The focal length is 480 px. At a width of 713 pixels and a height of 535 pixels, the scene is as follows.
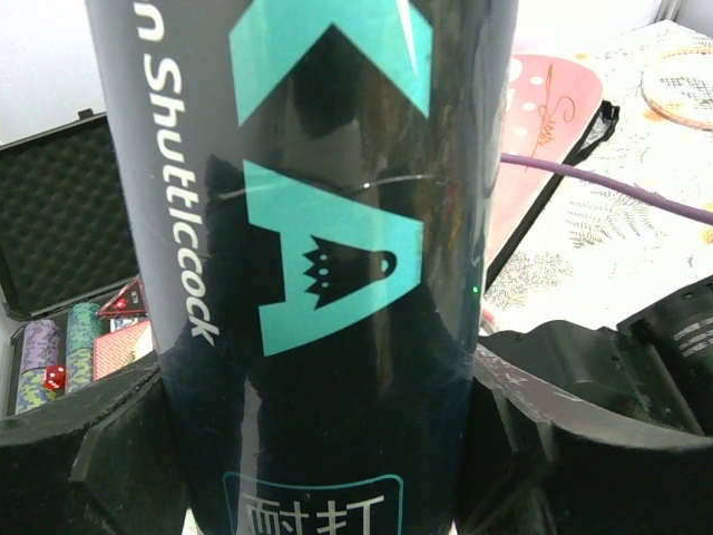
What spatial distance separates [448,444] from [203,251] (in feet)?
0.19

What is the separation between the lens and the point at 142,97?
59 mm

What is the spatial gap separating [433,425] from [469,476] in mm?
32

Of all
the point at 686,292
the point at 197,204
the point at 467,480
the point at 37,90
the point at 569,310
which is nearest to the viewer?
the point at 197,204

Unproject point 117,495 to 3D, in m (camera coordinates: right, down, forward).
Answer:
(-0.039, 0.037, 0.074)

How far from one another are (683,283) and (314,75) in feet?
2.02

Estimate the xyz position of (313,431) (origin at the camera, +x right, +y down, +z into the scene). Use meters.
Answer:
(-0.007, 0.026, 0.075)

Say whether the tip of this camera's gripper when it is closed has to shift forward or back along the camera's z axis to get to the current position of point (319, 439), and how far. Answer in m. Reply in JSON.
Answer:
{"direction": "back", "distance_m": 0.073}

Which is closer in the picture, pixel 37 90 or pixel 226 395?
pixel 226 395

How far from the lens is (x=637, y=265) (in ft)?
1.87

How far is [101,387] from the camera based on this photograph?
0.09 m

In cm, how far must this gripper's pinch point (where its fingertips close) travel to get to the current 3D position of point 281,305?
8.4

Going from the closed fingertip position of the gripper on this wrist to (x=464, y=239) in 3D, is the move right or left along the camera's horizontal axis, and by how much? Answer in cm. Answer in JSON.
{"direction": "right", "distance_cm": 2.5}

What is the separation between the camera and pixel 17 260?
561 millimetres

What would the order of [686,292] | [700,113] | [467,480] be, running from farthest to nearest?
[700,113]
[686,292]
[467,480]

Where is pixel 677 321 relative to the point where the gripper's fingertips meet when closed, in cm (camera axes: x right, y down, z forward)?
(17.3, 0.7, 10.1)

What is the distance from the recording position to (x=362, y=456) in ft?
0.26

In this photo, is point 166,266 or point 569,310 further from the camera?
point 569,310

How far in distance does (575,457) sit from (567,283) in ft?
1.79

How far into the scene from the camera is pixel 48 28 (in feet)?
1.91

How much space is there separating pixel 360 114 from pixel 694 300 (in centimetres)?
25.8

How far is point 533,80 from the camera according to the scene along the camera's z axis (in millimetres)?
812

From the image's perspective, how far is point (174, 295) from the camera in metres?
0.07

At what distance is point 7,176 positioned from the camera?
561 millimetres

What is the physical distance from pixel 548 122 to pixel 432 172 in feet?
2.50

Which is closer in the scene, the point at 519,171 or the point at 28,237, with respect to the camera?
the point at 28,237

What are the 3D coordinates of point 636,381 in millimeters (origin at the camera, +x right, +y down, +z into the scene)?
(139, 57, 243)
